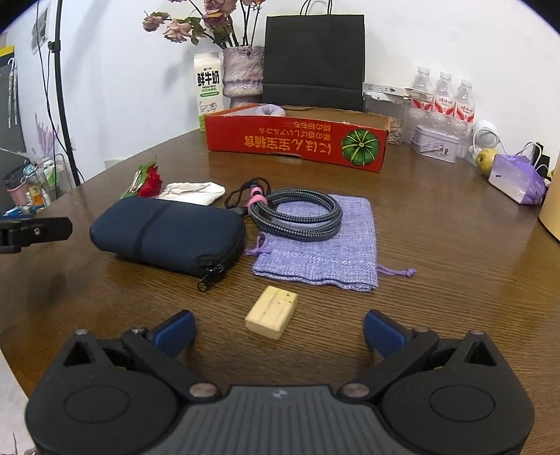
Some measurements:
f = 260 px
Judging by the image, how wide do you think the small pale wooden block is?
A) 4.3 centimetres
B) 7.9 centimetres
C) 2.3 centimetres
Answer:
C)
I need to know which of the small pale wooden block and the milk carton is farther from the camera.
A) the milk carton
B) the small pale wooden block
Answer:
A)
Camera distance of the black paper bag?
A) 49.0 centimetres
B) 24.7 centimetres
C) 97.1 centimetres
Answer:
A)
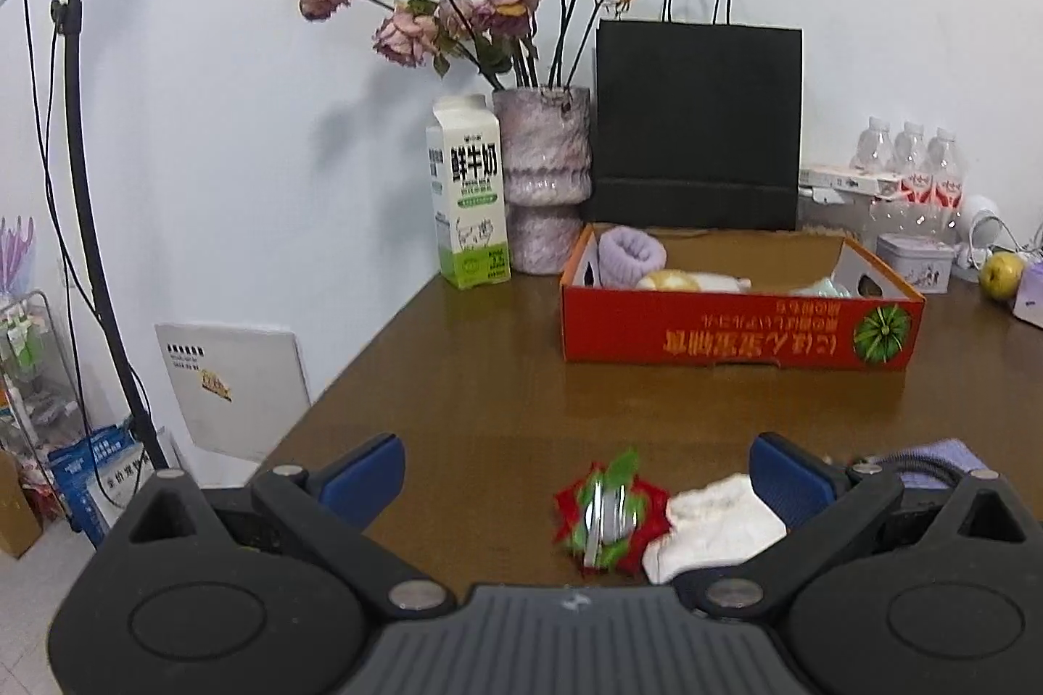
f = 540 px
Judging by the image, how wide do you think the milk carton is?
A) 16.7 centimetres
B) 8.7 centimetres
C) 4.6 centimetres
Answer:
B)
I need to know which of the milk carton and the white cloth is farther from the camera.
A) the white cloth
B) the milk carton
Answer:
B)
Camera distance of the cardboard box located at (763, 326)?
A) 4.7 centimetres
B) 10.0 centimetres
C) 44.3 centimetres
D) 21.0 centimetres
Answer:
C)
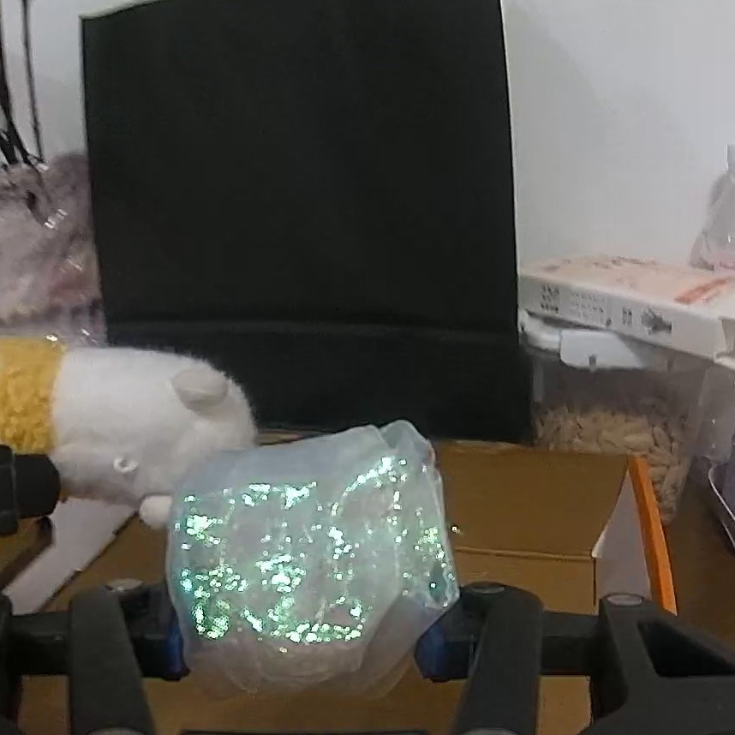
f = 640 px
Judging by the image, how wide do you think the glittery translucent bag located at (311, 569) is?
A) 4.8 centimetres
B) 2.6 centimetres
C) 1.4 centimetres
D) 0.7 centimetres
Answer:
A)
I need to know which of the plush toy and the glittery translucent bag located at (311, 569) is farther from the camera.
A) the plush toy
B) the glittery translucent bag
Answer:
A)
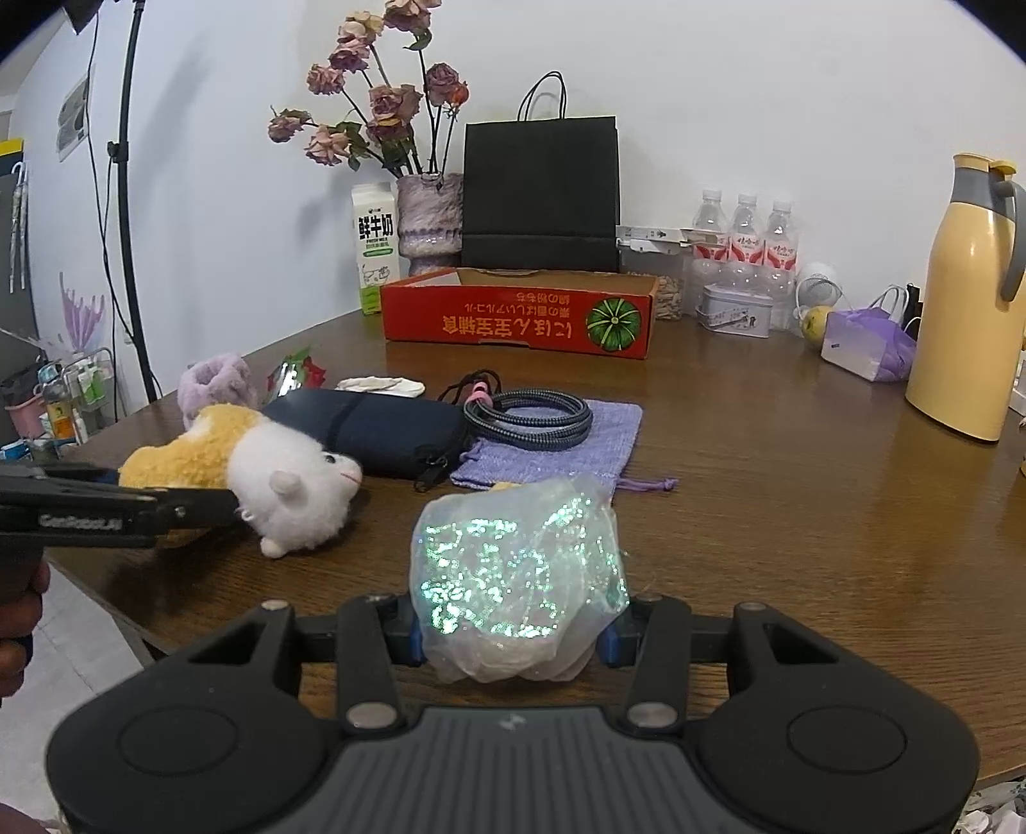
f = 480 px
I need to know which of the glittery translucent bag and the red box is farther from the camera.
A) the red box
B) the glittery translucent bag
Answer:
A)
